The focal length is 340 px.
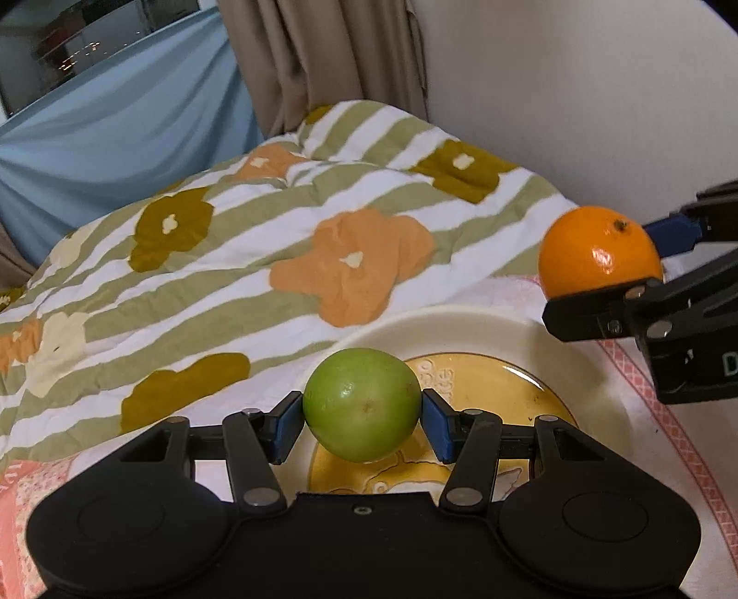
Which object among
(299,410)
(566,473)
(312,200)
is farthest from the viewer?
(312,200)

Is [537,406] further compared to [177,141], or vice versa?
[177,141]

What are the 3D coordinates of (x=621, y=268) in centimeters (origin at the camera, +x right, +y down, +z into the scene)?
(9.8, -2.0, 10.3)

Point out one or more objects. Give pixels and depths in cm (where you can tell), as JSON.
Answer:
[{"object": "orange", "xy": [599, 251], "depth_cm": 10.8}, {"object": "green apple", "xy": [362, 409], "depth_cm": 12.7}, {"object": "cream plate", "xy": [466, 322], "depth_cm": 21.3}, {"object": "pale cloth", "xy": [664, 414]}]

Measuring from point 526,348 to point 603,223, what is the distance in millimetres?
106

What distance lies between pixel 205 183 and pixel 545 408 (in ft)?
3.375

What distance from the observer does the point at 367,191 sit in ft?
2.178

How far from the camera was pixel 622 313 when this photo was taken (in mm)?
86

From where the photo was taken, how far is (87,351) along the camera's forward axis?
54.0cm

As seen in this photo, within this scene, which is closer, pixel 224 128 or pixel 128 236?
pixel 128 236

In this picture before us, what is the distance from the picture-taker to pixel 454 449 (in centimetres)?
10.6

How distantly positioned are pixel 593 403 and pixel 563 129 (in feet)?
2.781

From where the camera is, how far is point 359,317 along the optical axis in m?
0.513

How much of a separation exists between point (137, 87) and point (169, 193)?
22.63 inches

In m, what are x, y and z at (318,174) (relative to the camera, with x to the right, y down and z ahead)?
(-0.098, -0.322, 0.708)

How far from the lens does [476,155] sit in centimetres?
70.6

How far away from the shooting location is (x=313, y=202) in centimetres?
67.1

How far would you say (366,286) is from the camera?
0.540 m
